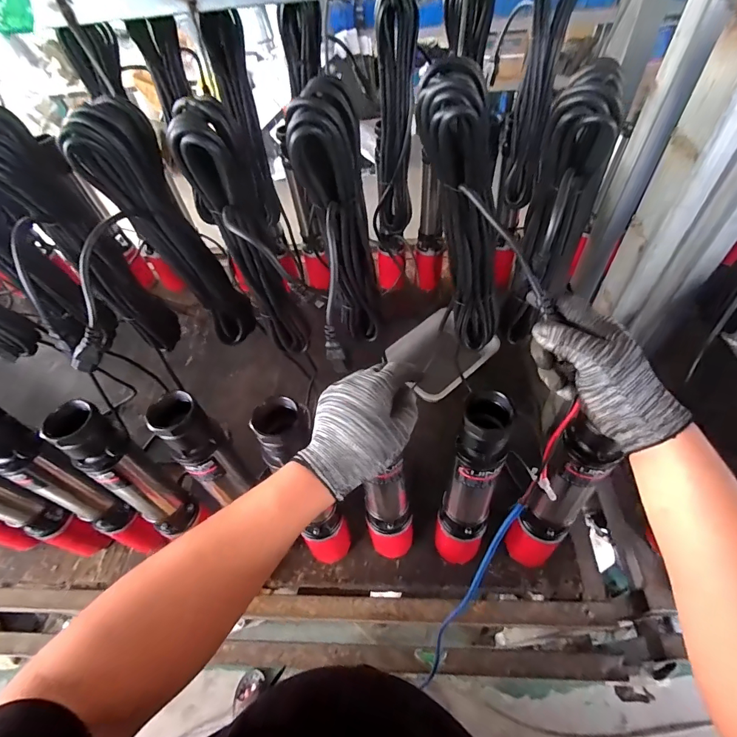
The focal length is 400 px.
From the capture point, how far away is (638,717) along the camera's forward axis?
1.177m

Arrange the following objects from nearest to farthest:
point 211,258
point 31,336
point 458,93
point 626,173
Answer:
point 458,93, point 211,258, point 31,336, point 626,173

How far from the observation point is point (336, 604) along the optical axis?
27.66 inches

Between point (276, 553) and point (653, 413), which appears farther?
point (276, 553)

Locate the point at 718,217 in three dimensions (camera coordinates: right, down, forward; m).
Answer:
(0.442, -0.191, 0.508)

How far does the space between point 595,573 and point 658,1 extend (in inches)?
33.41

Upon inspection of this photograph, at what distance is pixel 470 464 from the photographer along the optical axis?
46.5 centimetres

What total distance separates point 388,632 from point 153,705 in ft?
4.001

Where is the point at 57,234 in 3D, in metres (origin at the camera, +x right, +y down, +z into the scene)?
(-0.352, -0.152, 0.456)

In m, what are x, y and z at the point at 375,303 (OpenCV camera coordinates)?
(0.010, -0.093, 0.573)

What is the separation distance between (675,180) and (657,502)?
13.49 inches

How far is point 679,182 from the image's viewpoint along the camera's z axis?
43.2 cm

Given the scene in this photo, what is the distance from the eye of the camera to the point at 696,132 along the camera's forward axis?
39.9cm

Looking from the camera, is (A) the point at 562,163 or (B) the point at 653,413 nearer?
(B) the point at 653,413

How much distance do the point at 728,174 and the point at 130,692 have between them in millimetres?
808

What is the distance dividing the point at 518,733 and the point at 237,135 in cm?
169.9

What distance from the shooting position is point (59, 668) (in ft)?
0.929

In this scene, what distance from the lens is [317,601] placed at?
0.707m

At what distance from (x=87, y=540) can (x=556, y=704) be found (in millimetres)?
1400

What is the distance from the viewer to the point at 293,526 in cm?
36.6

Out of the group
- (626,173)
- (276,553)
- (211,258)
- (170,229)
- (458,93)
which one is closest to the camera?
(458,93)

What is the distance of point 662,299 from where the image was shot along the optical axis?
24.34 inches
